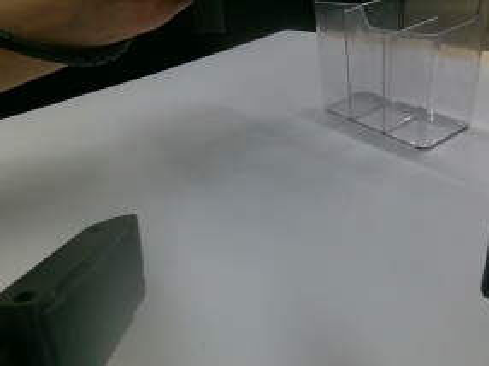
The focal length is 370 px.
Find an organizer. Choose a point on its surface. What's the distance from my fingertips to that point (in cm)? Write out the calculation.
Where the fingertips would meet: at (309, 226), depth ≈ 11.2 cm
Organizer: at (399, 47), depth ≈ 25.6 cm
Forward = object depth - fingertip depth = 25.6 - 11.2 = 14.4 cm
Right of the fingertips ≈ 7.4 cm
Down from the fingertips ≈ -11.6 cm
Distance = sqrt(forward^2 + right^2 + down^2) = sqrt(14.4^2 + 7.4^2 + (-11.6)^2) = 19.9 cm
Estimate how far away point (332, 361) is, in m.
0.162
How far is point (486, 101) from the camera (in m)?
0.330
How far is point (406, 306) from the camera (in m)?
0.178
